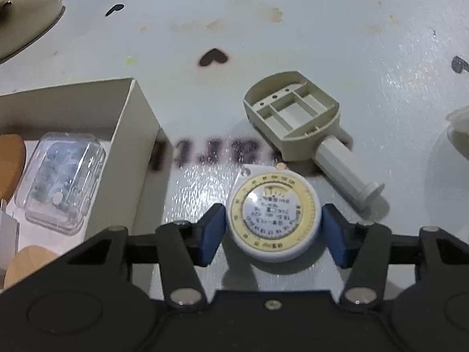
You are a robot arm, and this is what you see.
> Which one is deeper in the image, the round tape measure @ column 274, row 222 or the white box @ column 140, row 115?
the white box
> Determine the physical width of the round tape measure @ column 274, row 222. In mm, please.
43 mm
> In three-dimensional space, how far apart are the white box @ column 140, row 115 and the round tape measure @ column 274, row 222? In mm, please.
115 mm
